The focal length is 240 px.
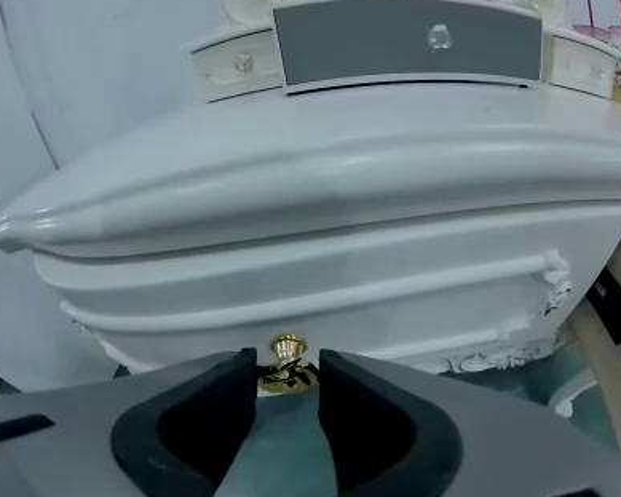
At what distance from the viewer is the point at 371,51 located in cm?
14.8

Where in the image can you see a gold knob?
(284, 360)

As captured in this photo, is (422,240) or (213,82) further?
(213,82)

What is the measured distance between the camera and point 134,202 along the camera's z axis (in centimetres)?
7.0

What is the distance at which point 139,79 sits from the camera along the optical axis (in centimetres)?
38.7

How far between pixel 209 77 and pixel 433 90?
30.6 cm

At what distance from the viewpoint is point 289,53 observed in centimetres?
14.8

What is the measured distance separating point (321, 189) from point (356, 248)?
37 mm

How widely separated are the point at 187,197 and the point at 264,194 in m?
0.025

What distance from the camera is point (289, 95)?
17.2 centimetres

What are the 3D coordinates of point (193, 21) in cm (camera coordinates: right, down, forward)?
(-21.7, -44.2, 32.2)

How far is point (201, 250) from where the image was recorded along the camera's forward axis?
10.0cm

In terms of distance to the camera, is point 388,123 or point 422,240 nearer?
point 388,123

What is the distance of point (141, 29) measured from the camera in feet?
1.036

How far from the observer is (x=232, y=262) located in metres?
0.098

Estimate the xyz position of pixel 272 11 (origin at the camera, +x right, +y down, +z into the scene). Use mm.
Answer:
(-24, -170, 127)

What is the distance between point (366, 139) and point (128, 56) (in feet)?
2.081
